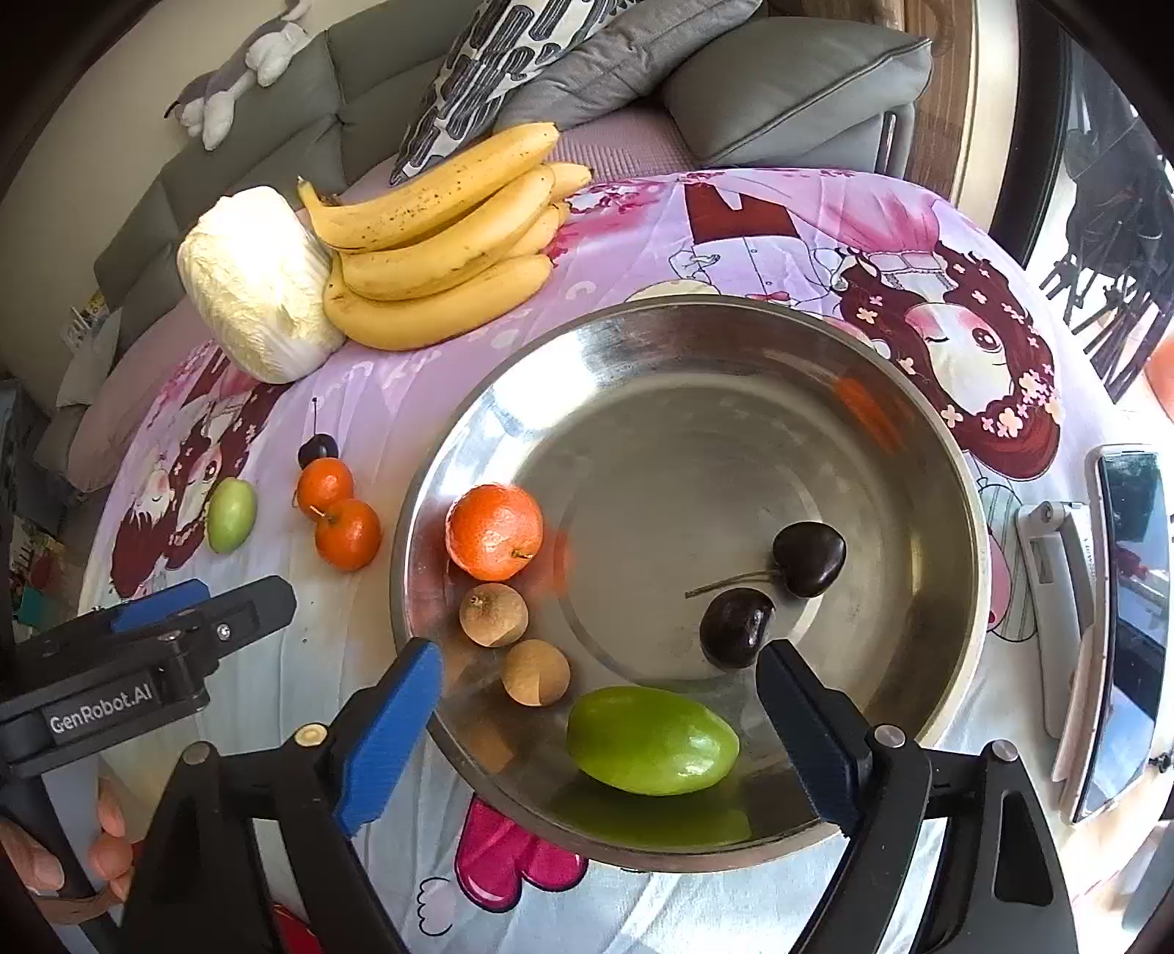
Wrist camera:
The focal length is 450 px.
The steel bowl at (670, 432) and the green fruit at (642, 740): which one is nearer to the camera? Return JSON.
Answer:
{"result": "green fruit"}
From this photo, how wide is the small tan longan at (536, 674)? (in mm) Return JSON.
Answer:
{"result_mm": 25}
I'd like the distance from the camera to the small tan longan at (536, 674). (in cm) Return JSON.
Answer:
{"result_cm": 15.3}
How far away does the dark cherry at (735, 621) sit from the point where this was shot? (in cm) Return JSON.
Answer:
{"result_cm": 14.1}
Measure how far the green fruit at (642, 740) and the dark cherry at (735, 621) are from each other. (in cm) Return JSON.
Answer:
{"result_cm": 4.9}
